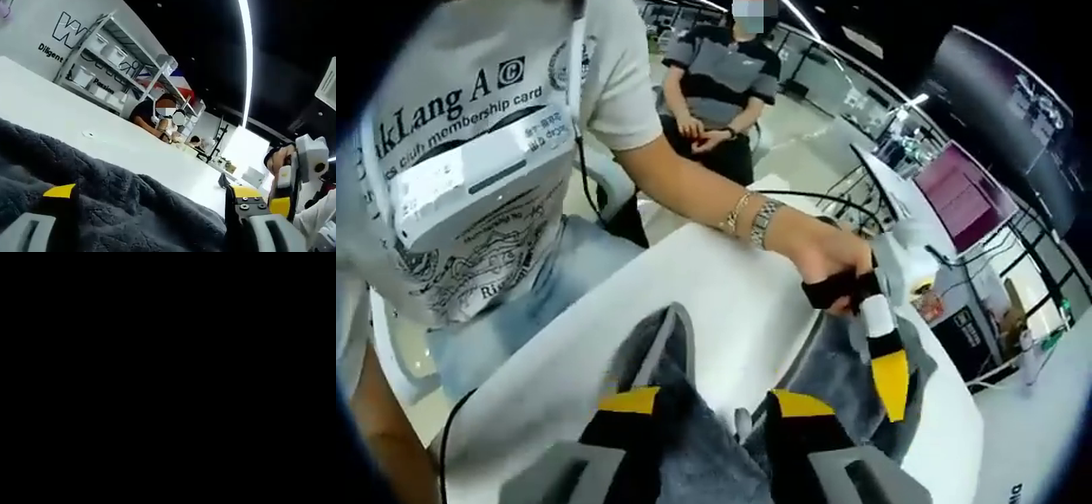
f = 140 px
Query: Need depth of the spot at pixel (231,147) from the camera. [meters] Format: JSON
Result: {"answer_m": 6.08}
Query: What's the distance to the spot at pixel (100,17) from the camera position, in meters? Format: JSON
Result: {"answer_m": 1.78}
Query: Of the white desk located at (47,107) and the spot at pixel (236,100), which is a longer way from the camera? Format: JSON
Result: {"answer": "spot at pixel (236,100)"}
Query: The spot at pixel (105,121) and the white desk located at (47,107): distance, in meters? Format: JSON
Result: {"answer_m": 0.36}
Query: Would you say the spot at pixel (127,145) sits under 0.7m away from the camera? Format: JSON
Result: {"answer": true}
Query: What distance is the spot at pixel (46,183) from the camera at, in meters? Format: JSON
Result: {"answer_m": 0.11}
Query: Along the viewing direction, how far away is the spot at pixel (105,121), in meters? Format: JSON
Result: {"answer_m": 0.65}
